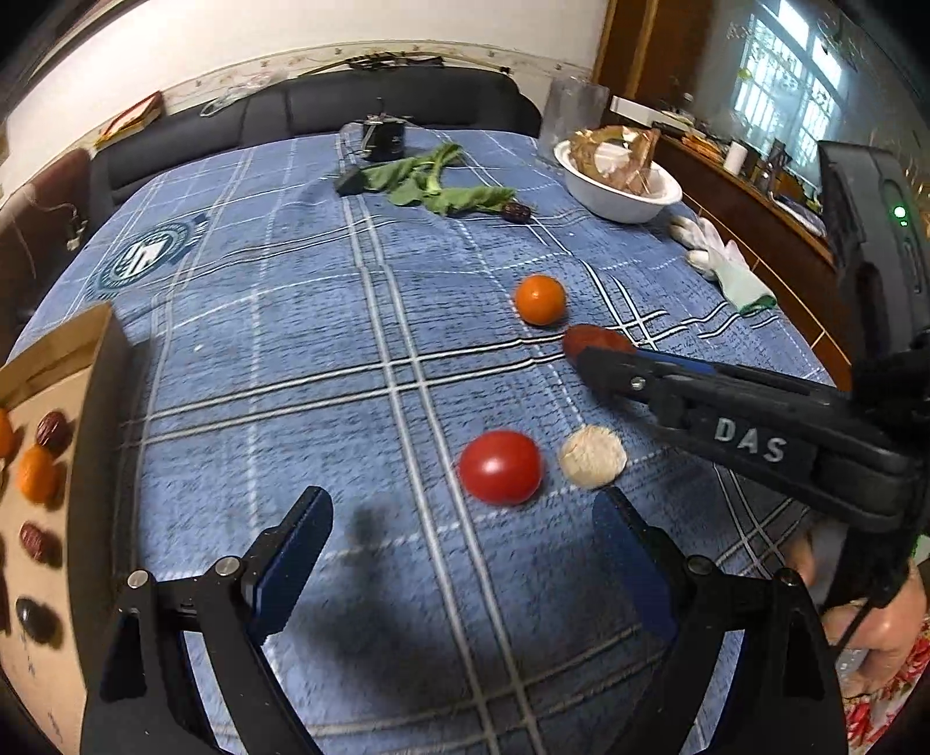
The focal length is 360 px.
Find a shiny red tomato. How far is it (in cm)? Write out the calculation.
Position in the image: (500, 466)
Edges: (456, 467), (544, 467)
Span in pixels = 544 - 456 = 88 px
Physical span ≈ 3.4 cm
Depth = focal length × physical span / span in pixels = 360 × 3.4 / 88 = 13.9 cm
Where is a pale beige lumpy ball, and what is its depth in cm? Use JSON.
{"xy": [593, 455], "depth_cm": 14.3}
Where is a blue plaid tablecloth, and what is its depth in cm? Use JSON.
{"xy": [291, 349], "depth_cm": 17.8}
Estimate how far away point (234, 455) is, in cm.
13.8
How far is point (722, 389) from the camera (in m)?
0.069
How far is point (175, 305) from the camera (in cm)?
18.8
